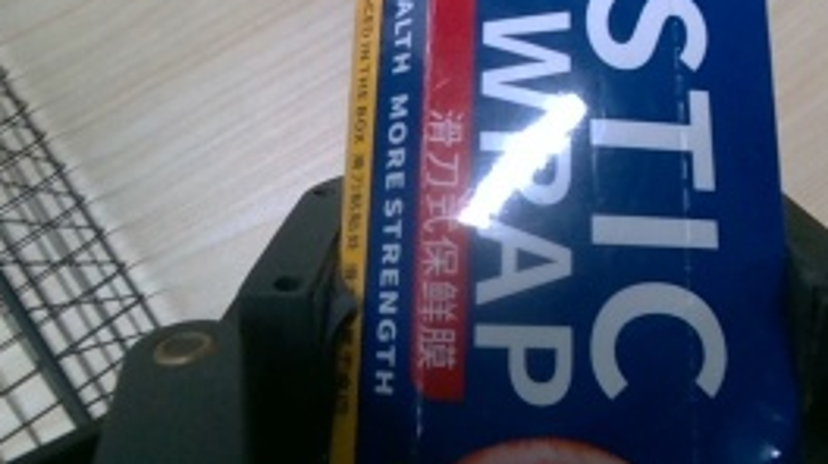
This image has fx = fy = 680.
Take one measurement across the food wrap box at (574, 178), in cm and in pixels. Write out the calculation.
Real size ≈ 5.0 cm
Endpoints: (346, 178), (776, 178)
Apparent size = 776 − 346 = 430 px
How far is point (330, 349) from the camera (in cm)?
7.3
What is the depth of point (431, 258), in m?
0.074
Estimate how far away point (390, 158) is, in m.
0.078
